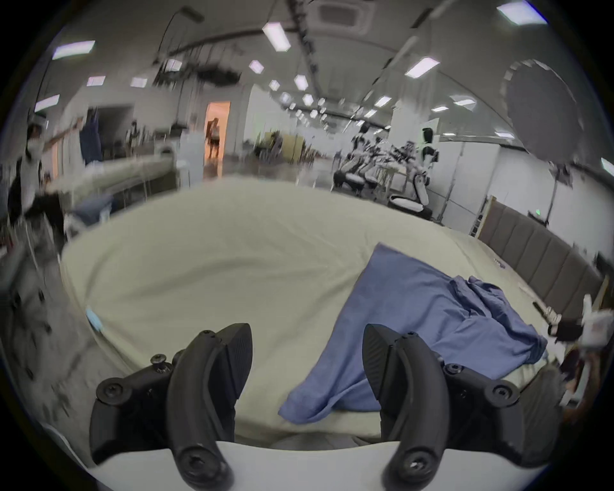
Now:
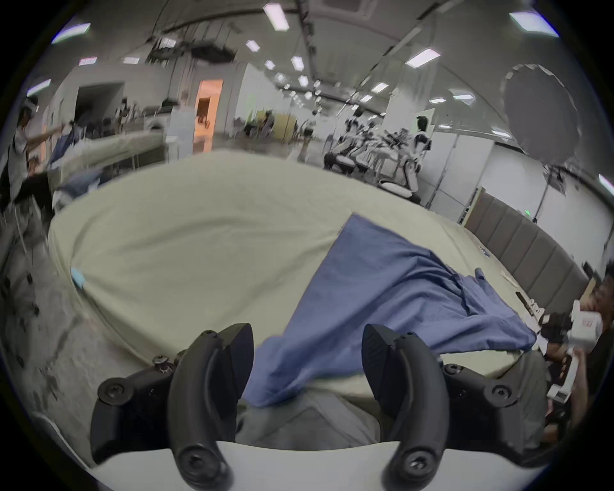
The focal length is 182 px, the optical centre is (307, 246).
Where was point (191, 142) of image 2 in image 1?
[201, 166]
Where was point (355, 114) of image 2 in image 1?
[361, 131]
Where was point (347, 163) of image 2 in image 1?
[357, 181]
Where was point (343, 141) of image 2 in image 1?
[352, 158]
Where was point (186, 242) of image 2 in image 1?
[200, 287]
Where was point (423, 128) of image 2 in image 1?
[429, 140]
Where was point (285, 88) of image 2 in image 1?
[290, 108]
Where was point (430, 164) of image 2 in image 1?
[439, 175]
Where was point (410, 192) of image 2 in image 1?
[421, 206]
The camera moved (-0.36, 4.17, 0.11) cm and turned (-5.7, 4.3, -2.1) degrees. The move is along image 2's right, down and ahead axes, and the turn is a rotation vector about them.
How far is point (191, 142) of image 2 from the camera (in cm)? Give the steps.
Same point in image 1: (201, 166)
Lens distortion: too large to triangulate
Depth ≈ 206.8 cm
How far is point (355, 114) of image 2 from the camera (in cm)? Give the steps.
Same point in image 1: (361, 131)
Lens distortion: too large to triangulate
Depth ≈ 318.4 cm
